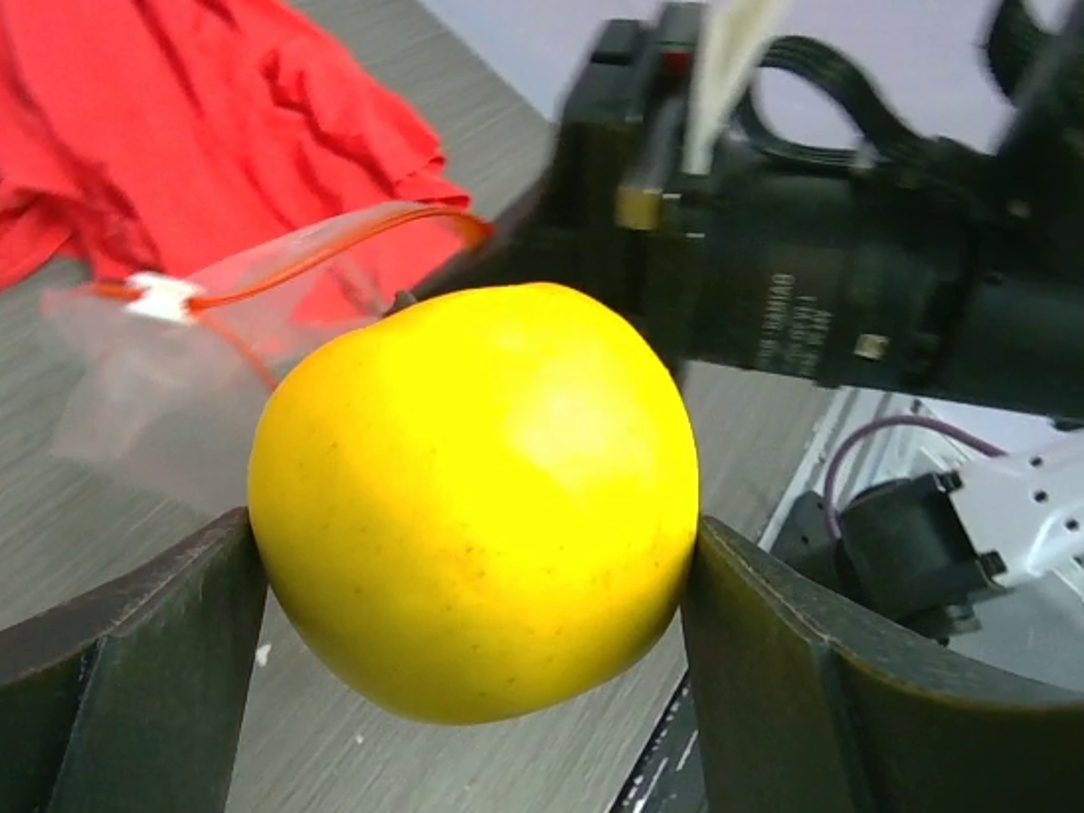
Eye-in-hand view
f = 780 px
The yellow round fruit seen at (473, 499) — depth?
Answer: Around 10.6 cm.
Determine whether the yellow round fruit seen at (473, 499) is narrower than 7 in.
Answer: yes
